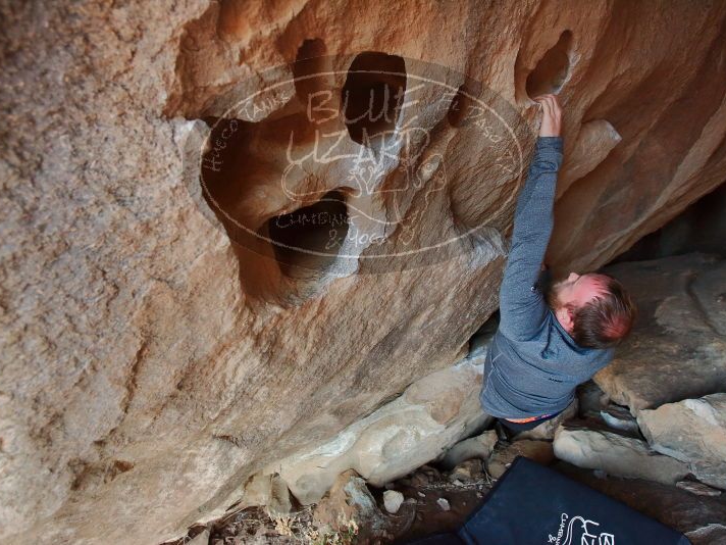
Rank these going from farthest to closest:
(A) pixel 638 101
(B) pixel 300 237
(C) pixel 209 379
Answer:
(A) pixel 638 101
(B) pixel 300 237
(C) pixel 209 379

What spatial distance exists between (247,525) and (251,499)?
0.42ft

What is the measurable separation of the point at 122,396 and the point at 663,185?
7.43ft

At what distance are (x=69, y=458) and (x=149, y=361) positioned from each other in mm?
298

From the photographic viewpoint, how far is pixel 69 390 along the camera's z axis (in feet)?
3.39

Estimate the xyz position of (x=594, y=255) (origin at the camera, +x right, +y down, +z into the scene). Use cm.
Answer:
(111, -8, 241)

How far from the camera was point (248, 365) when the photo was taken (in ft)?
4.24

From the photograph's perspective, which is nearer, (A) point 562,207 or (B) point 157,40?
(B) point 157,40

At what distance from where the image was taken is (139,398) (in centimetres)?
116

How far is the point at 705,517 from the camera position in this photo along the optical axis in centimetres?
183

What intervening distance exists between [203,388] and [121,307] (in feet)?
1.15

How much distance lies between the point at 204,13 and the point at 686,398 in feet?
7.63

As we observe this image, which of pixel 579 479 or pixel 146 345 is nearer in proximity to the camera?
pixel 146 345

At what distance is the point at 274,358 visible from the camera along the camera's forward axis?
1343 millimetres

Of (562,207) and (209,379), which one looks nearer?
(209,379)

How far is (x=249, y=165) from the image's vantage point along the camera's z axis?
1.13 metres

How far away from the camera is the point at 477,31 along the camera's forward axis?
1144 millimetres

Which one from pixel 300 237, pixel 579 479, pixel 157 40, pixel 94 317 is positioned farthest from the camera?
pixel 579 479

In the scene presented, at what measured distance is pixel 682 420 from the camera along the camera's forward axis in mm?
2042

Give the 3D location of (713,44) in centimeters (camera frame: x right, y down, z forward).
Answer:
(125, -82, 180)

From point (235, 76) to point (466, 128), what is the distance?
2.17ft

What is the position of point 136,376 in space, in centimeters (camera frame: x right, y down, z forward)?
(-50, 23, 111)

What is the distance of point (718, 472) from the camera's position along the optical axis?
196 cm
